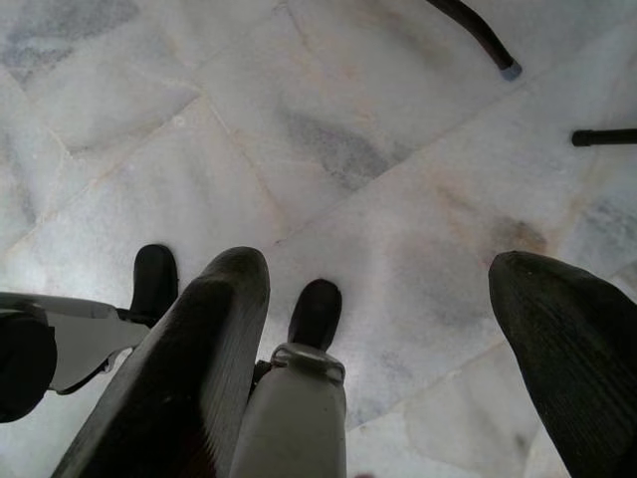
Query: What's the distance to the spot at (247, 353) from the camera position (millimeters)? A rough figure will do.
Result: 79
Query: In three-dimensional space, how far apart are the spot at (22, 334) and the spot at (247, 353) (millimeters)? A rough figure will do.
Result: 332
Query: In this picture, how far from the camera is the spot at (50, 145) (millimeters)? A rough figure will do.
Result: 681
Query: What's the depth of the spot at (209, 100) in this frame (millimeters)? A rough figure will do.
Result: 656
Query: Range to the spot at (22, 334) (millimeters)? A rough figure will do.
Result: 319
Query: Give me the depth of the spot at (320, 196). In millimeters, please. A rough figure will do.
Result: 644
